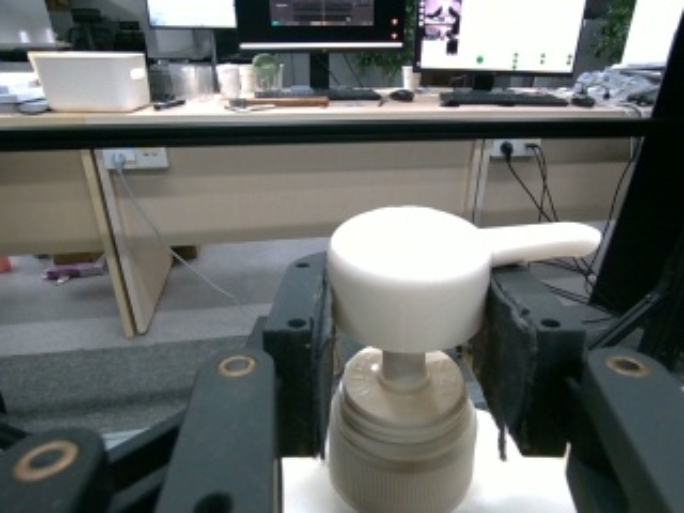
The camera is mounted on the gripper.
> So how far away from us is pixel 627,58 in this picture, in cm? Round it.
218 centimeters.
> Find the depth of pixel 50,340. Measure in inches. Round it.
61 inches.
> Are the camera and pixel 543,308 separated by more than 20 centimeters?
No.
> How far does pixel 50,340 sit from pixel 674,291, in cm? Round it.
192 centimeters.
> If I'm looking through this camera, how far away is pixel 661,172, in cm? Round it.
117 centimeters.
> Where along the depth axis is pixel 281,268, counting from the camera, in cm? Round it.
202 centimeters.
